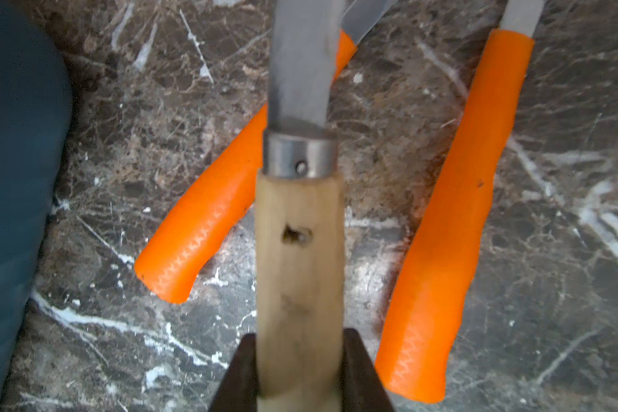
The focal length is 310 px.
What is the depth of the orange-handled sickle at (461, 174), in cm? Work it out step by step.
Physical size ≈ 14.2 cm
Opposite edges: (405, 396), (498, 29)
Size in the image = √((498 − 405)² + (396 − 29)²) = 379 px
Depth = focal length × physical size / size in the image = 310 × 14.2 / 379 = 11.6 cm
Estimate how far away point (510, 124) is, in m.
0.12
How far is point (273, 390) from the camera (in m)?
0.07
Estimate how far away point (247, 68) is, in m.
0.14
